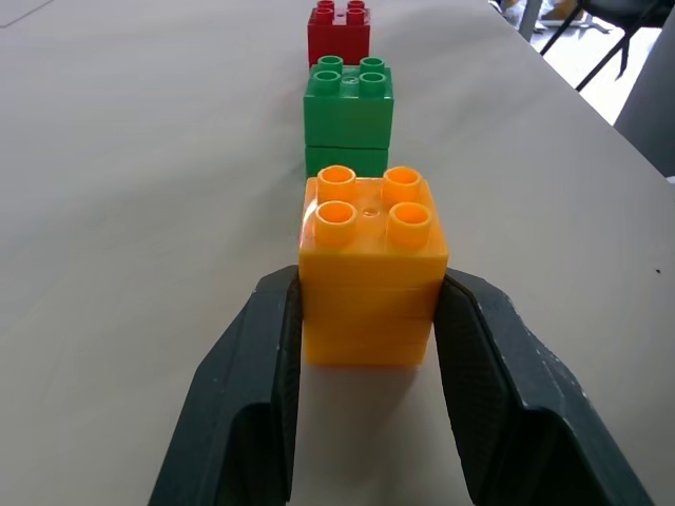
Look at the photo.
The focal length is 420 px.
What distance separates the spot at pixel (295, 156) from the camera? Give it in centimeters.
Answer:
18.4 centimeters from the camera.
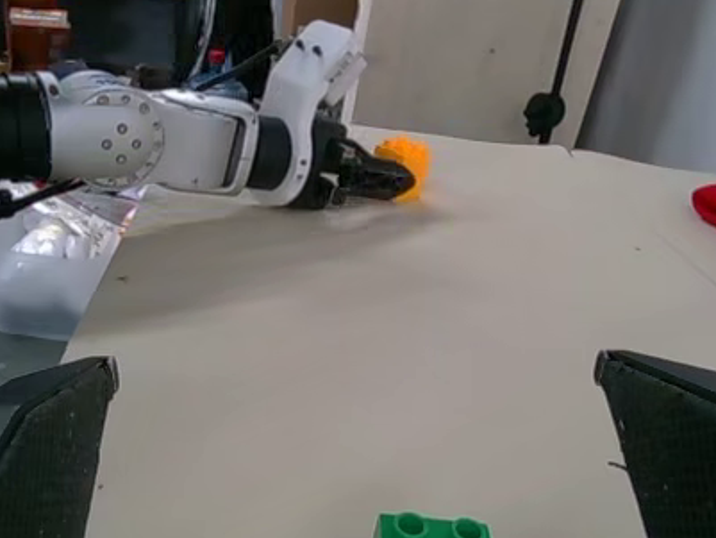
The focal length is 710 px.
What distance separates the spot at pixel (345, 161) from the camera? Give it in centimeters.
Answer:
48.7 centimeters from the camera.
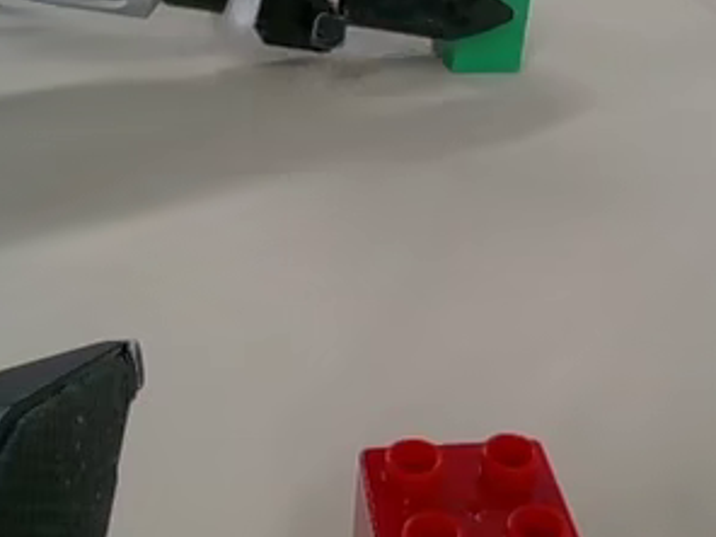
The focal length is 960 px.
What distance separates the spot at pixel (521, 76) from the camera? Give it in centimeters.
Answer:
41.2 centimeters from the camera.
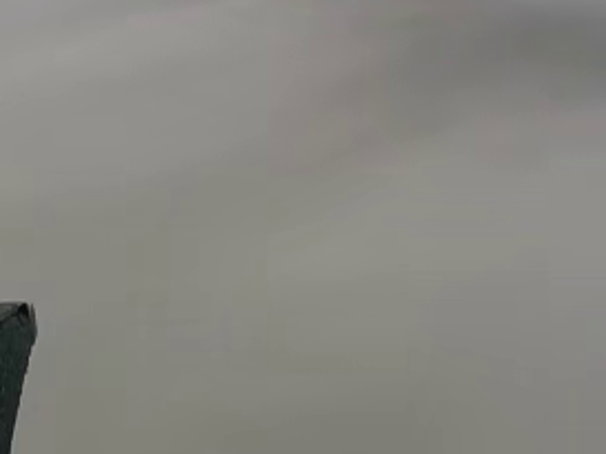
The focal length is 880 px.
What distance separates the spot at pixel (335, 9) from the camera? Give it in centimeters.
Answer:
38.2 centimeters from the camera.
